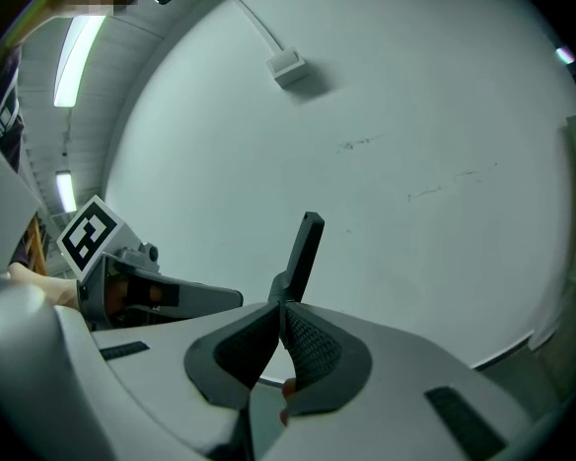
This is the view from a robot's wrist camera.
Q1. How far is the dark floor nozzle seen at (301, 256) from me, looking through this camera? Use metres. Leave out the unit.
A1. 0.198

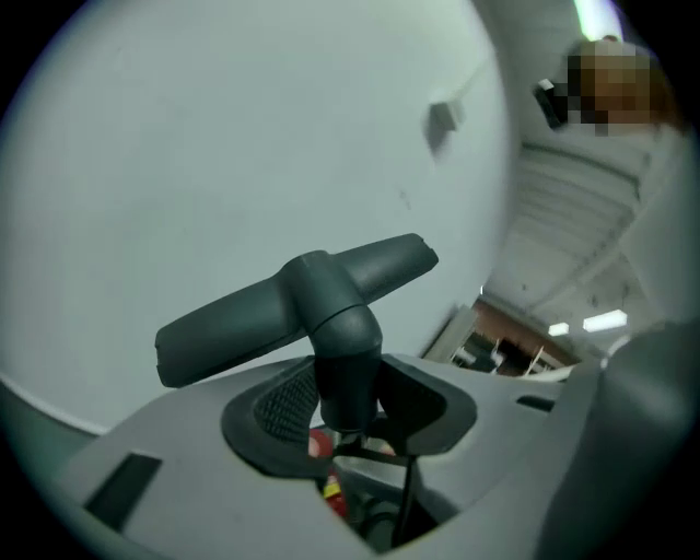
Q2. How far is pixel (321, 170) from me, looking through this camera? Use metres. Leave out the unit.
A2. 0.225

